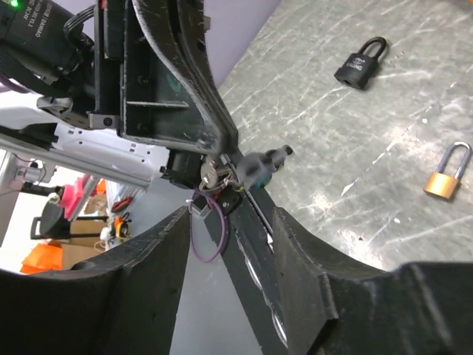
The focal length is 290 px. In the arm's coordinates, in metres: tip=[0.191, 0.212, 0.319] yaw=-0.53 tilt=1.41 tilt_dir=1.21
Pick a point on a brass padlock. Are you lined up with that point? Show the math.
Brass padlock: pixel (447, 176)
Where the gripper would land if it went straight down: (422, 274)
Error right in the picture ≈ 0.058 m
Error up in the picture ≈ 0.107 m
Picture right, in the arm's axes = (cos(yaw), sin(yaw)) = (cos(-0.53), sin(-0.53)) = (0.863, -0.506)
Picture up, in the arm's axes = (-sin(yaw), cos(yaw)) = (0.506, 0.863)
Move = error right × picture right + error up × picture up = 0.058 × (0.863, -0.506) + 0.107 × (0.506, 0.863) = (0.104, 0.063) m
Target = tip + move = (0.191, 0.212) + (0.104, 0.063) = (0.295, 0.275) m
Distance to move = √(0.104² + 0.063²) = 0.122 m
Lined up (within 0.02 m)? 0.122 ≥ 0.02, so no
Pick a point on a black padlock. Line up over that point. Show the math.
Black padlock: pixel (362, 65)
Where the gripper would land if it went straight down: (422, 274)
Error right in the picture ≈ 0.000 m
Error up in the picture ≈ 0.321 m
Picture right, in the arm's axes = (cos(yaw), sin(yaw)) = (cos(-0.53), sin(-0.53)) = (0.863, -0.506)
Picture up, in the arm's axes = (-sin(yaw), cos(yaw)) = (0.506, 0.863)
Move = error right × picture right + error up × picture up = 0.000 × (0.863, -0.506) + 0.321 × (0.506, 0.863) = (0.162, 0.277) m
Target = tip + move = (0.191, 0.212) + (0.162, 0.277) = (0.353, 0.489) m
Distance to move = √(0.162² + 0.277²) = 0.321 m
Lined up already (within 0.02 m)? 0.321 ≥ 0.02, so no
